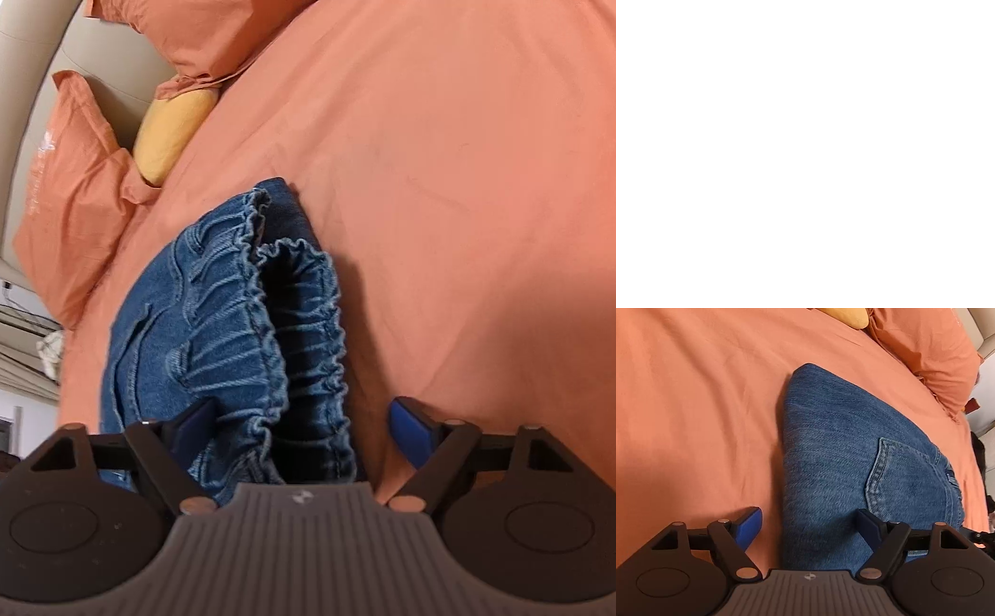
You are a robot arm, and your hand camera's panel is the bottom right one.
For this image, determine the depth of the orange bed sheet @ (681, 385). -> 14.7 centimetres
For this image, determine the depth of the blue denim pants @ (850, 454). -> 17.2 centimetres
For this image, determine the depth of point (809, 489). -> 14.7 centimetres
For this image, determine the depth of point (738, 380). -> 17.8 centimetres
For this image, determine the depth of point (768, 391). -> 19.5 centimetres
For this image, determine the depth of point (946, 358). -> 50.5 centimetres
